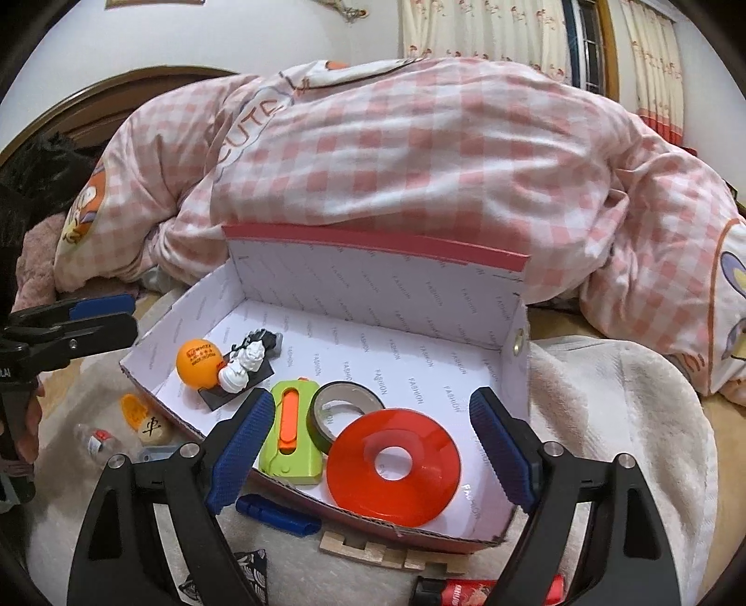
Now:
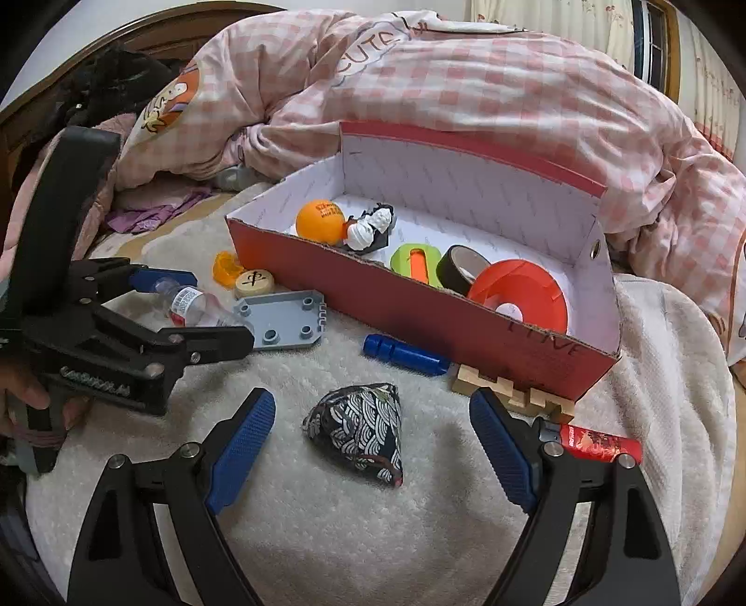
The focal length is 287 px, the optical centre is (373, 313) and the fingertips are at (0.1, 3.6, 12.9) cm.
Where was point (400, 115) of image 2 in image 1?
[272, 213]
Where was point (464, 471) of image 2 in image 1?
out of view
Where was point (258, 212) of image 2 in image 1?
[150, 351]
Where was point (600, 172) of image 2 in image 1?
[519, 235]
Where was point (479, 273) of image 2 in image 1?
[342, 429]
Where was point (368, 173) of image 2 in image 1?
[260, 277]
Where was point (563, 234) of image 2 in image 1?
[481, 320]
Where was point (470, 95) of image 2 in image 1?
[341, 172]
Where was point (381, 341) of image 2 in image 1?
[250, 504]
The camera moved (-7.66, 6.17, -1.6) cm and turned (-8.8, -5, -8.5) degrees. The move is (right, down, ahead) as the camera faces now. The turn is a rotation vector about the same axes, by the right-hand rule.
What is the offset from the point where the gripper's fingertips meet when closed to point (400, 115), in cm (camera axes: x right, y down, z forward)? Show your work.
In image 1: (272, 213)
Lens distortion: too large to triangulate
Depth ≈ 22.7 cm
Right of the camera ≈ 2.6 cm
Down from the camera ≈ -18.9 cm
Offset = (right, down, depth) − fingertips = (2.6, -18.9, 22.7) − (0.1, 3.6, 12.9) = (2.5, -22.5, 9.8) cm
If I closed now, would that point be between the fingertips? no
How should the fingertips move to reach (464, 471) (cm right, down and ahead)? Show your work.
In image 1: out of view, so can't triangulate
Depth ≈ 11.6 cm
Right of the camera ≈ 4.3 cm
Down from the camera ≈ 7.5 cm
Offset = (right, down, depth) − fingertips = (4.3, 7.5, 11.6) − (0.1, 3.6, 12.9) = (4.2, 3.9, -1.3) cm
If I closed now, would that point be between the fingertips? no
